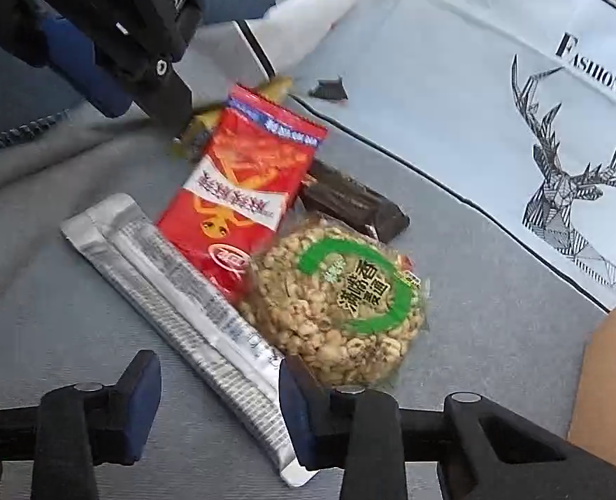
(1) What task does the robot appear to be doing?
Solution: Picking up packaged snacks
(2) How far back from the lens is the deer-print cloth near [540, 110]? [cm] No need to be exact.
Solution: 46
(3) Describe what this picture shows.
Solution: Several packaged snacks, including a red packet, a long silver packet and a round puffed-grain cake, lie in a pile on fabric with dark gripper parts around the edges.
(4) Estimate the distance between the camera and point [542, 135]. [cm] No need to be exact.
Solution: 46
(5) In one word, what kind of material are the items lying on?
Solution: Fabric
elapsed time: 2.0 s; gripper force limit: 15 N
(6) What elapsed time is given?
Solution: The elapsed time is 2.0 s.
(7) From the camera, how far is point [136, 175]? [cm] No need to be exact.
Solution: 28
